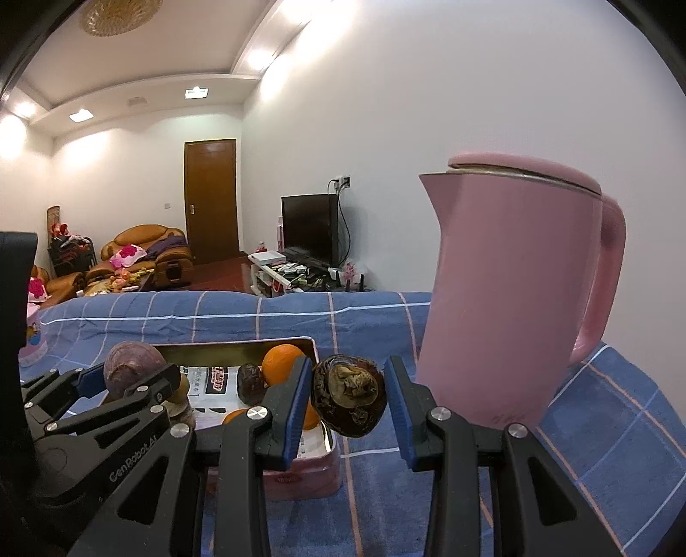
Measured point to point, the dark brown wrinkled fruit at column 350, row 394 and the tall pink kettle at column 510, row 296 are 4in apart.
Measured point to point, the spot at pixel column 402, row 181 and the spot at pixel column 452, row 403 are 48in apart.
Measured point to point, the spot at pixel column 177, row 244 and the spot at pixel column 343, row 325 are 141in apart.
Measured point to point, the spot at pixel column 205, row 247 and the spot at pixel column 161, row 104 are 104in apart.
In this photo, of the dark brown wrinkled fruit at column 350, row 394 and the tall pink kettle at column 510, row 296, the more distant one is the tall pink kettle.
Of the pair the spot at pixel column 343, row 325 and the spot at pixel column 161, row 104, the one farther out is the spot at pixel column 161, row 104.
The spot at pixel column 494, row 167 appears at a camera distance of 5in.
